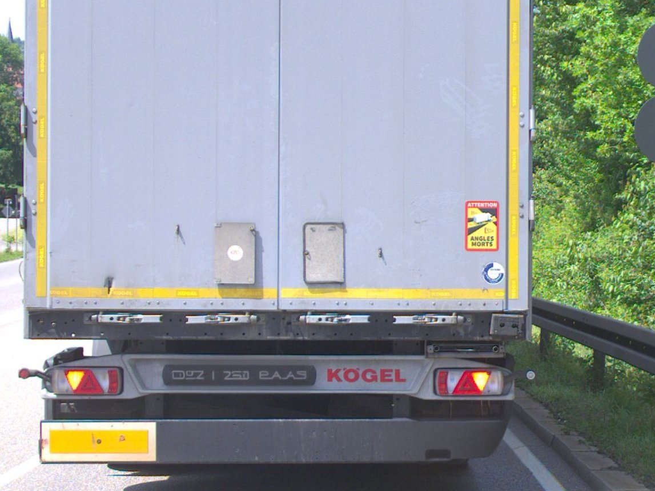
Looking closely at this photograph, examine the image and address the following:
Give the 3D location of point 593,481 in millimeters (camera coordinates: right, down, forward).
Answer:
(1630, 1441, 11955)

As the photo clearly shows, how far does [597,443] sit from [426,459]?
11.6 feet

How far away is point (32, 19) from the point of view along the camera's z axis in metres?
9.70

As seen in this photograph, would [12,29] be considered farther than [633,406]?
No

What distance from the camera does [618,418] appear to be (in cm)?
1510

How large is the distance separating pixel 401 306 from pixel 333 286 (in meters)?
0.44

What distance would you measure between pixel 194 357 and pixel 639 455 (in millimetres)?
2921

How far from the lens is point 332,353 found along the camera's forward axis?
15.2m

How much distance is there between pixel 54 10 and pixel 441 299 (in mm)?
2386

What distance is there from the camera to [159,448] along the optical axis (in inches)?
388

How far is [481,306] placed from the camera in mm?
9703

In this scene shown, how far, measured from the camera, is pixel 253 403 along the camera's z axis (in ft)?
35.7

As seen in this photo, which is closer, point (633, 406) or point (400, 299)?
point (400, 299)

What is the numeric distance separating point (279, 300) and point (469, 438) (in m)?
1.18

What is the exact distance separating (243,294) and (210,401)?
31.6 inches

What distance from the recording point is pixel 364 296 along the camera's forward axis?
9747 mm

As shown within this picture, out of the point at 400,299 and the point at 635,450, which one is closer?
the point at 400,299

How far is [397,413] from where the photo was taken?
10787mm

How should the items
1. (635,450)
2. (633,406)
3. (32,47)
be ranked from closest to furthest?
(32,47) → (635,450) → (633,406)

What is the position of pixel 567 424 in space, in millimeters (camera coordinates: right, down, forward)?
(1807, 1342, 14680)

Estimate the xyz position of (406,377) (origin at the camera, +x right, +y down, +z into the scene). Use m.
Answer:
(0.41, 0.67, 10.05)

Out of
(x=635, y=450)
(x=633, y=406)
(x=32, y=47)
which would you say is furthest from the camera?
(x=633, y=406)

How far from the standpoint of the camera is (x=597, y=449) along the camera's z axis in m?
13.0
